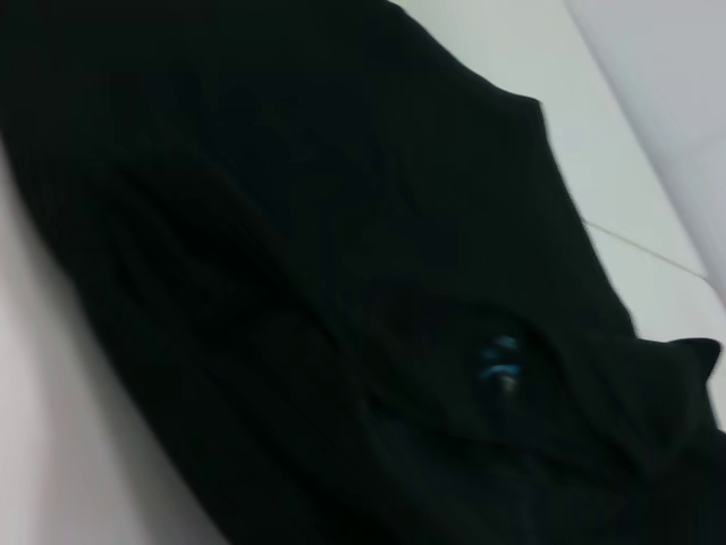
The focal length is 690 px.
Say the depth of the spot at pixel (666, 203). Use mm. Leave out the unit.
881

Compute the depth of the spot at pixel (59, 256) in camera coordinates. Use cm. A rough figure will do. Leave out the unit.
22

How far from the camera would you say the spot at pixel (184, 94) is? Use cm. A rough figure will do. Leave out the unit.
30

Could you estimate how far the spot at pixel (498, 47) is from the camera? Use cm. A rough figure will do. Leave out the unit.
69

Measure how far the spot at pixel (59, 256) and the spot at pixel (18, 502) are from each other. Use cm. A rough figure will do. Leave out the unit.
8

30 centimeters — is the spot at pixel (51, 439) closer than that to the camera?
yes

